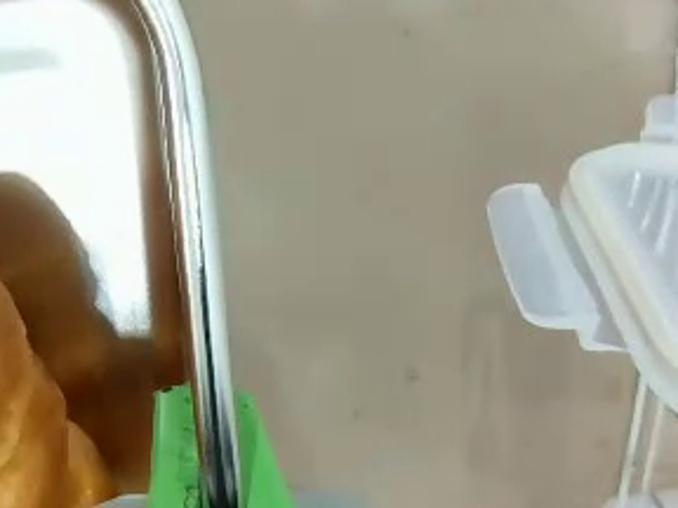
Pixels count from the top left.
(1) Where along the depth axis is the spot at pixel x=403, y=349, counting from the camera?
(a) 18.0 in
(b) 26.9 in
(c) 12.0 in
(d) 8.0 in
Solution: (c)
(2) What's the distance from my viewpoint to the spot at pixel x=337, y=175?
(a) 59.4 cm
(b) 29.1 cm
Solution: (b)
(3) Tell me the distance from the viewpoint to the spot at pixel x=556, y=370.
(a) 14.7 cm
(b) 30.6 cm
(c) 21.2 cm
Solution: (b)
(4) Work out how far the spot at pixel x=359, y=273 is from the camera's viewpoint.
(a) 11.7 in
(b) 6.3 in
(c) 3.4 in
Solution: (a)
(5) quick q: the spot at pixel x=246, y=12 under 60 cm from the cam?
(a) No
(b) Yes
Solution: (b)
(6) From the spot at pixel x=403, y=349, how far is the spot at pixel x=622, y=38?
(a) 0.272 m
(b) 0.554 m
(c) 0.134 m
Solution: (c)
